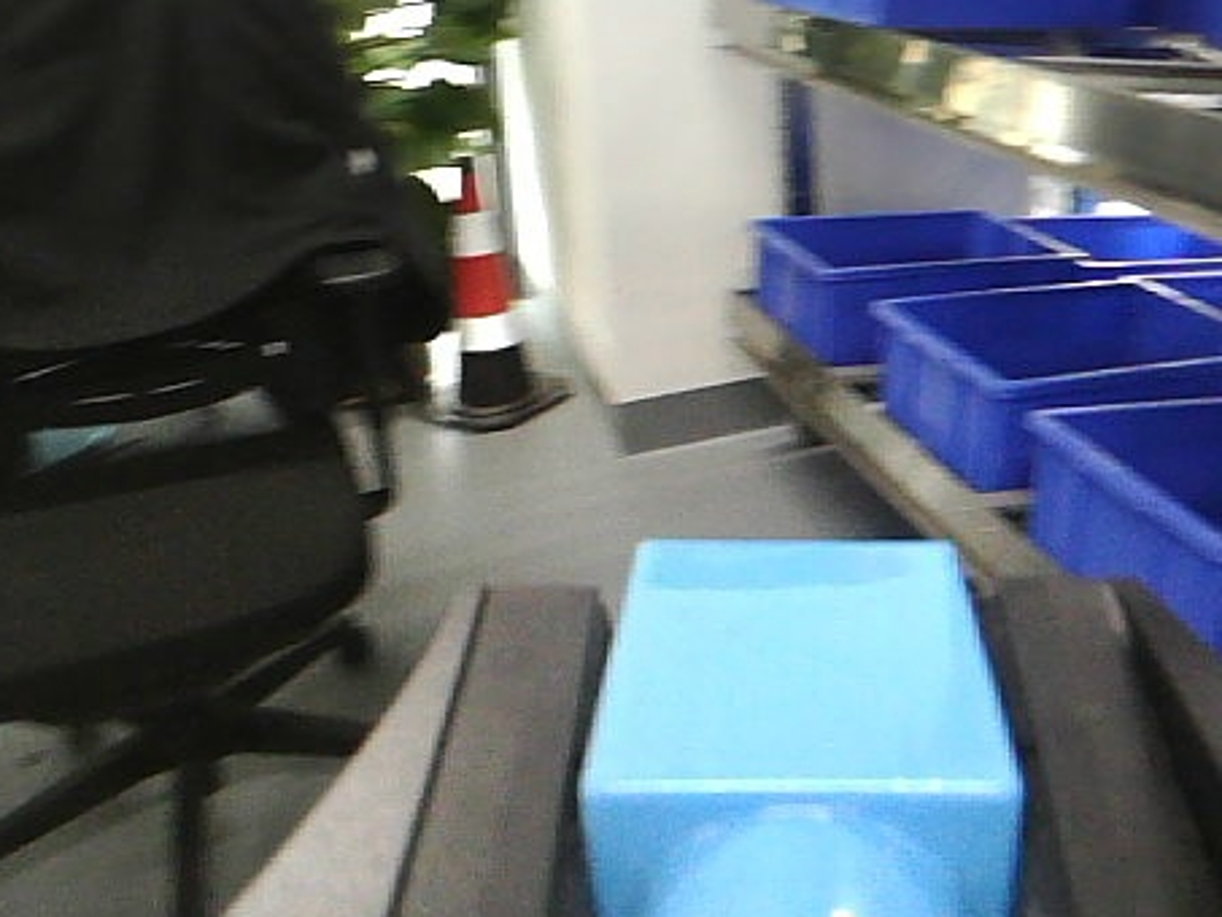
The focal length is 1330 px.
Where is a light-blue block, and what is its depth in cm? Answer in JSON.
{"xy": [797, 751], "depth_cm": 8.9}
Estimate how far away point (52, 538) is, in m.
1.511
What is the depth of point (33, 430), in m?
1.646
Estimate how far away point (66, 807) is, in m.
1.564
